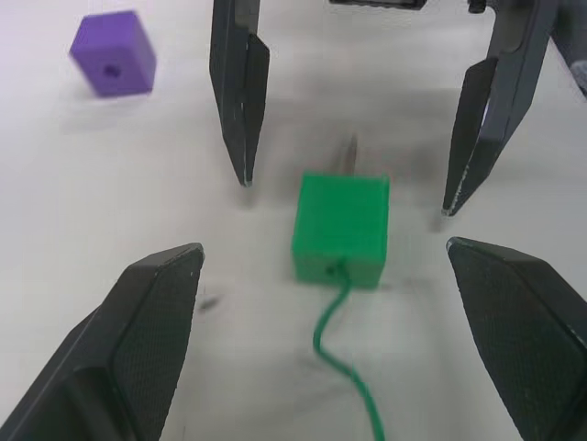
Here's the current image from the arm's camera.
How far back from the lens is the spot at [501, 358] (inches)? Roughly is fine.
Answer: Approximately 3 in.
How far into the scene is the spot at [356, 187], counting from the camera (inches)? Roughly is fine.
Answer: Estimated at 5 in.
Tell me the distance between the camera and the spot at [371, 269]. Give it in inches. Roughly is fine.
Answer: It's roughly 5 in from the lens.
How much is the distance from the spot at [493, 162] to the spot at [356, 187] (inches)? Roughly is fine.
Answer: Estimated: 2 in.
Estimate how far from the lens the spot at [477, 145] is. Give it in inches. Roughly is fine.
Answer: Around 5 in.
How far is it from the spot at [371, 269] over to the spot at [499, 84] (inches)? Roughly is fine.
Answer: Roughly 3 in.
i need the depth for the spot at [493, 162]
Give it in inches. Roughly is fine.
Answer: Approximately 5 in.
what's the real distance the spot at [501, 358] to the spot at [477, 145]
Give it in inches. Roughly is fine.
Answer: roughly 3 in
